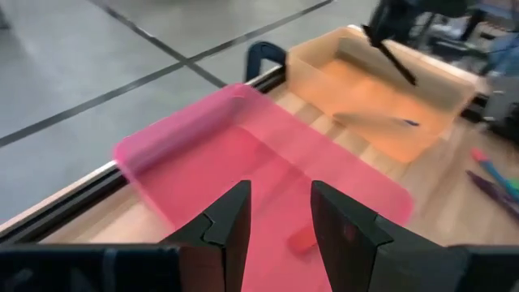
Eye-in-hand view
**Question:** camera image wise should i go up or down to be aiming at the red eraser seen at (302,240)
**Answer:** It has to go down to point at the red eraser seen at (302,240).

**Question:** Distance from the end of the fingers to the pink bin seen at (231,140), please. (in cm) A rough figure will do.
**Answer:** 26cm in a straight line.

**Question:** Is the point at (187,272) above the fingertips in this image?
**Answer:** No.

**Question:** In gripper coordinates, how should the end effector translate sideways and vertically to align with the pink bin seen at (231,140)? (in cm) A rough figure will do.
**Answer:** The in-plane displacement from the gripper axis to the pink bin seen at (231,140) amounts to 5cm left and 6cm down.

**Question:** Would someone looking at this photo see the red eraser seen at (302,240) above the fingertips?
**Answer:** No.

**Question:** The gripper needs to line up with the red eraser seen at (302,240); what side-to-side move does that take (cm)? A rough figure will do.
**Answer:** For the red eraser seen at (302,240): 3cm right.

